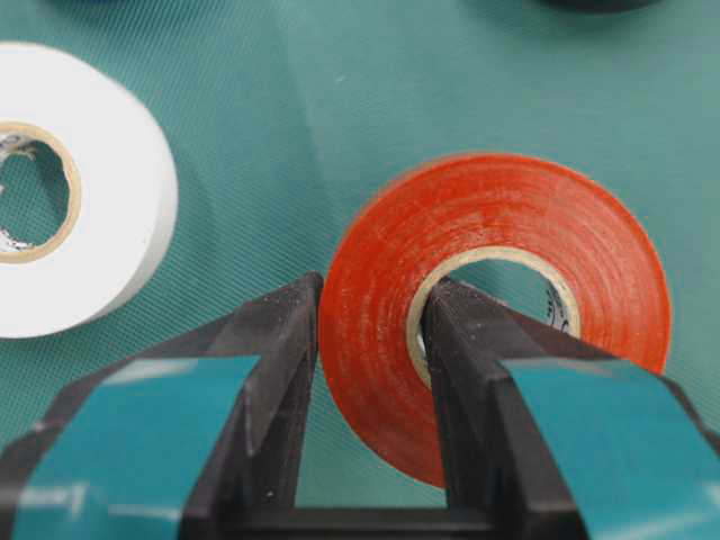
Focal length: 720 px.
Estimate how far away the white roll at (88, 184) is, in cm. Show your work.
Real size ≈ 6.5 cm
Edge pixels: (88, 65), (88, 321)
Apparent size = 321 − 65 = 256 px
Distance from the camera = focal length × real size / apparent size = 720 × 6.5 / 256 = 18.3 cm
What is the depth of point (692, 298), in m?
0.20
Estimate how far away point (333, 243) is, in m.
0.20
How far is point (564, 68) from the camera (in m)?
0.19
